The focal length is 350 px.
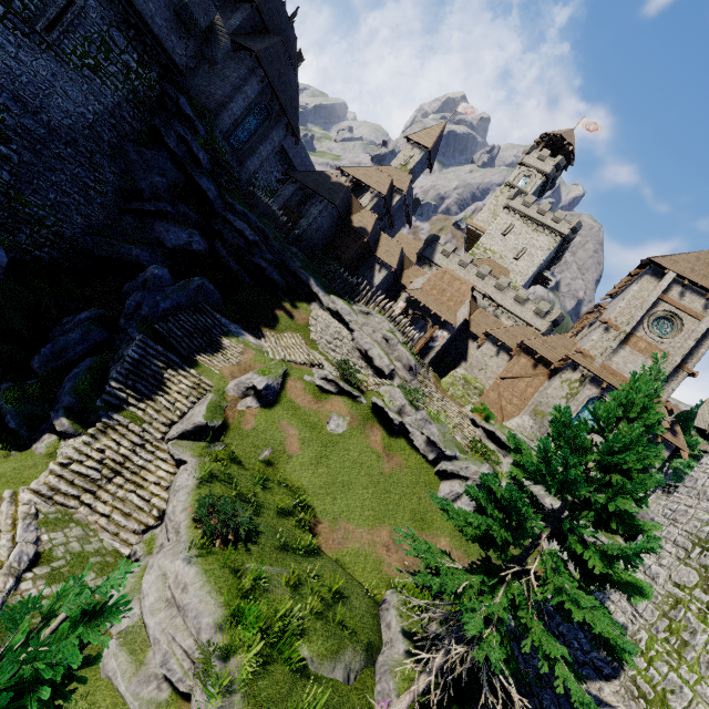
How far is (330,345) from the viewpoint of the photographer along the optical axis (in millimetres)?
27203

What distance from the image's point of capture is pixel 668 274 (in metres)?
24.5

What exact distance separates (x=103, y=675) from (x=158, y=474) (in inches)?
254

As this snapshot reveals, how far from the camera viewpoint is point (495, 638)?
672 cm

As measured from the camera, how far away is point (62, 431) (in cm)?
1274

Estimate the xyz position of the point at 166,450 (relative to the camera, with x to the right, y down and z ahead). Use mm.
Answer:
(-7478, 3816, 14117)

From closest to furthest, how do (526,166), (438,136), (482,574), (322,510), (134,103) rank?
(482,574) → (322,510) → (134,103) → (438,136) → (526,166)

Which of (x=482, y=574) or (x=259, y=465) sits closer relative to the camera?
(x=482, y=574)

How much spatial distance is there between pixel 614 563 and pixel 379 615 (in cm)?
780

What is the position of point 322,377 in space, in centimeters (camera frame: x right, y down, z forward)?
(-180, 130, 2023)

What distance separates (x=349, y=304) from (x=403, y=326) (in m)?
5.03

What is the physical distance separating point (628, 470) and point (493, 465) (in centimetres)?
1402

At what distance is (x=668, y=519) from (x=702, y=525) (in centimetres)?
141

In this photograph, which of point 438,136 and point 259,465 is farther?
point 438,136

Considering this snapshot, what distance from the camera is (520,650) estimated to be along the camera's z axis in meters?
11.0

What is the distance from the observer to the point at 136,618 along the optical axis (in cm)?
866

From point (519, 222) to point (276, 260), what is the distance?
44.0 m

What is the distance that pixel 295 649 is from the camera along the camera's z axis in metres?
8.23

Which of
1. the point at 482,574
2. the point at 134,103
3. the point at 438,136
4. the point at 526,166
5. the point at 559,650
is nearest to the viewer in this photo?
the point at 559,650

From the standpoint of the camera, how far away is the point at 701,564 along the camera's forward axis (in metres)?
8.72

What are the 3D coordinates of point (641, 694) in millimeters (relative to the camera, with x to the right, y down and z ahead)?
(6240, 7371, 7695)

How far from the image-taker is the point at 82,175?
19.7 metres

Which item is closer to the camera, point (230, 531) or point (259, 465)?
point (230, 531)
